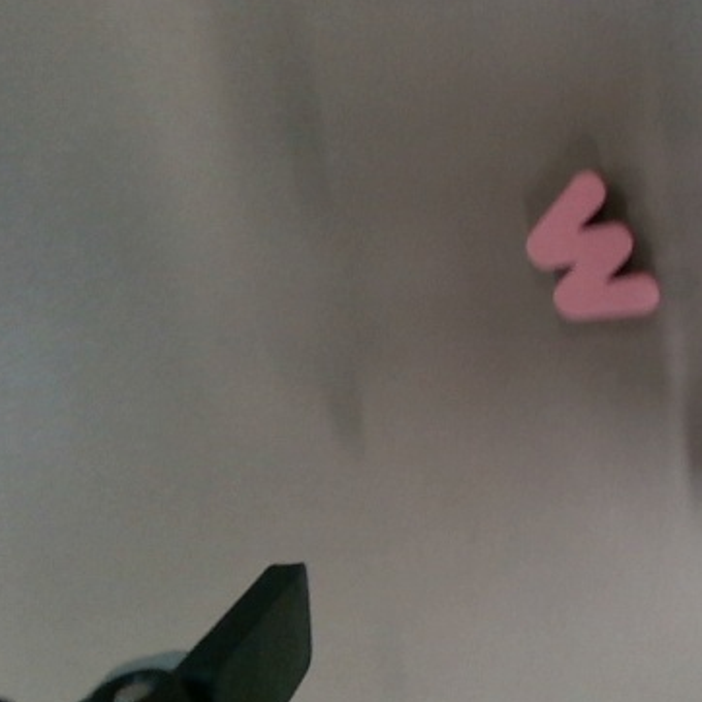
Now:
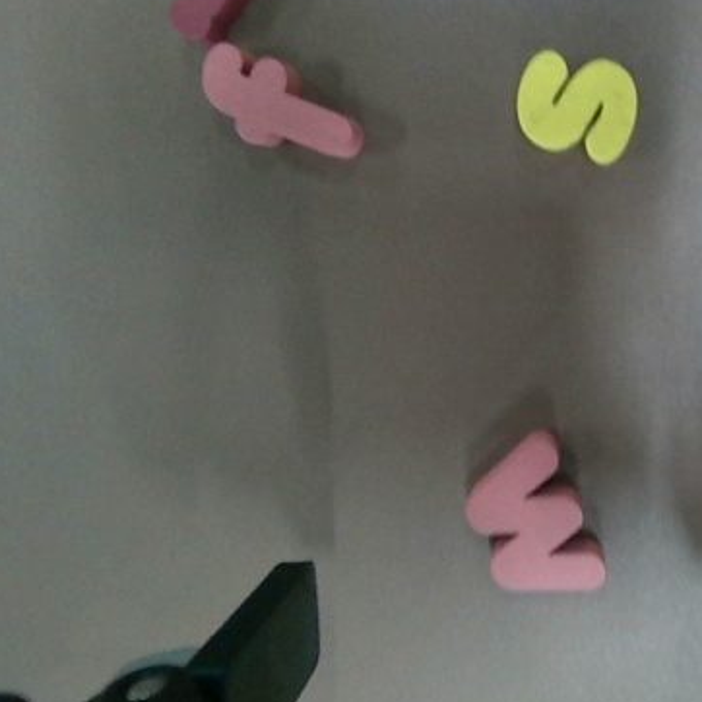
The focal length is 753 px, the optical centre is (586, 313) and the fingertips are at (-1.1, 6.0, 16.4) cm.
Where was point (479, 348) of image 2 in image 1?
[525, 101]
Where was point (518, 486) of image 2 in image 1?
[572, 220]
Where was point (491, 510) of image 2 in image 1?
[550, 245]
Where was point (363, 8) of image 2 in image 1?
out of view
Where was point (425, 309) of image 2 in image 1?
[474, 73]
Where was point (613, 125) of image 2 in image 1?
out of view
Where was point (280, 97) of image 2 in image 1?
out of view
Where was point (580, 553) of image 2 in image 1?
[634, 276]
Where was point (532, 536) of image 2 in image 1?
[589, 265]
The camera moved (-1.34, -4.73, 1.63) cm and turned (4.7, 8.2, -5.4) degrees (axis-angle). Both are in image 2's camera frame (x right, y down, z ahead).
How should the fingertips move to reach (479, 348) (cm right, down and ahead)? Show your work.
Match in image 1: (525, 101)
Lens distortion: small
Without the rotation = (525, 101) rotated by (-4.7, -8.2, 5.4) degrees = (435, 153)
Disparity in y = 153 - 348 = -195 px
Pixels from centre = 153 - 313 = -160 px
Depth = (focal length * move down - pixels from centre * move ahead) / disparity = (753 * (-4.73) - (-160) * 1.63) / (-195) = (-3561.69 - (-260.8)) / (-195) = -3300.89 / (-195) = 16.9 cm
Right of the camera = (x - centre x) * depth / focal length = (479 - 586) * 16.9 / 753 = -2.4 cm
Down from the camera = (y - centre y) * depth / focal length = (348 - 313) * 16.9 / 753 = 0.8 cm
From the fingertips = (right, down, depth) - fingertips = (-2.4, 0.8, 16.9) - (-1.1, 6.0, 16.4) = (-1.3, -5.2, 0.5) cm
Would the fingertips close on that exact spot? no
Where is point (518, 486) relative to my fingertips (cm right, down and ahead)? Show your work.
Match in image 1: (572, 220)
Lens distortion: small
Without the rotation = (572, 220) rotated by (-4.7, -8.2, 5.4) degrees = (470, 275)
Disparity in y = 275 - 486 = -211 px
Pixels from centre = 275 - 313 = -38 px
Depth = (focal length * move down - pixels from centre * move ahead) / disparity = (753 * (-4.73) - (-38) * 1.63) / (-211) = (-3561.69 - (-61.94)) / (-211) = -3499.75 / (-211) = 16.6 cm
Right of the camera = (x - centre x) * depth / focal length = (518 - 586) * 16.6 / 753 = -1.5 cm
Down from the camera = (y - centre y) * depth / focal length = (486 - 313) * 16.6 / 753 = 3.8 cm
From the fingertips = (right, down, depth) - fingertips = (-1.5, 3.8, 16.6) - (-1.1, 6.0, 16.4) = (-0.4, -2.2, 0.2) cm
Would the fingertips close on that exact spot? no
